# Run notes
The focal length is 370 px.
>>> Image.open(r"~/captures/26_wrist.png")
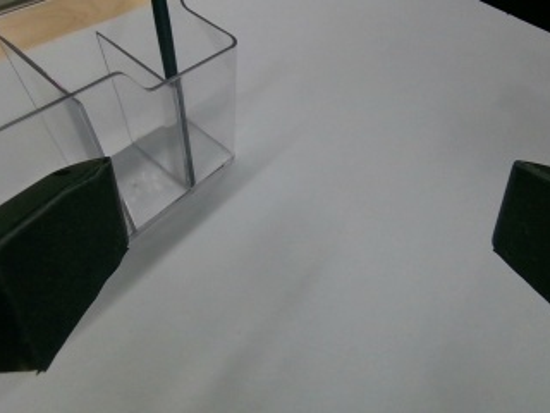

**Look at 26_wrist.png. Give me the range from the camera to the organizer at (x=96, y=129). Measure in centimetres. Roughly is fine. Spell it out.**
fifteen centimetres

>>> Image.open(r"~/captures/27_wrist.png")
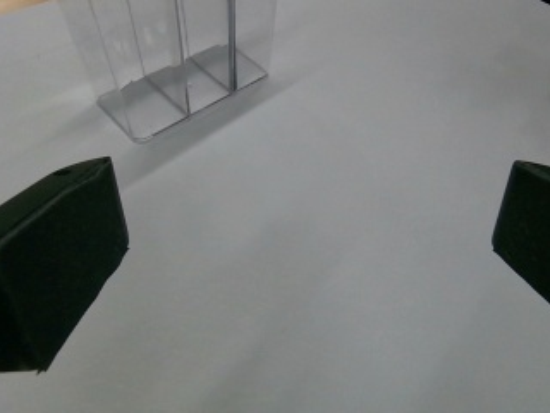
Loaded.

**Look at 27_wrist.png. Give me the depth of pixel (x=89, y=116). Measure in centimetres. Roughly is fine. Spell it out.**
twenty-seven centimetres

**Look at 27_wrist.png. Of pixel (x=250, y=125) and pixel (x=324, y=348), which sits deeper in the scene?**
pixel (x=250, y=125)

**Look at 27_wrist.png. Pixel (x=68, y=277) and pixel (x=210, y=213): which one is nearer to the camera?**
pixel (x=68, y=277)

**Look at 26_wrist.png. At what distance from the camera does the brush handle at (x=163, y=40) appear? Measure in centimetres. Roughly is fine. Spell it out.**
twenty centimetres

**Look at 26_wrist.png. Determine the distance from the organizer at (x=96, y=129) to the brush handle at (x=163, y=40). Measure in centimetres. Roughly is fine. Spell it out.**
eight centimetres

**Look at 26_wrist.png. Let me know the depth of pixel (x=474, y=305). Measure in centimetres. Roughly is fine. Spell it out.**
twenty-one centimetres

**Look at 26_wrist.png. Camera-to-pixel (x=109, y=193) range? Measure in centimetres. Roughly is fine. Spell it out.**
eight centimetres

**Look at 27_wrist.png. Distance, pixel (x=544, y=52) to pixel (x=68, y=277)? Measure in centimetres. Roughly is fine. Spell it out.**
forty-eight centimetres

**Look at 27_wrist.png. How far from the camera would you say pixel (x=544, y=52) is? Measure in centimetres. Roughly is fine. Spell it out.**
thirty-eight centimetres

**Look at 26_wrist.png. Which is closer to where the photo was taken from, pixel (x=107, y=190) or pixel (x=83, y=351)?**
pixel (x=107, y=190)

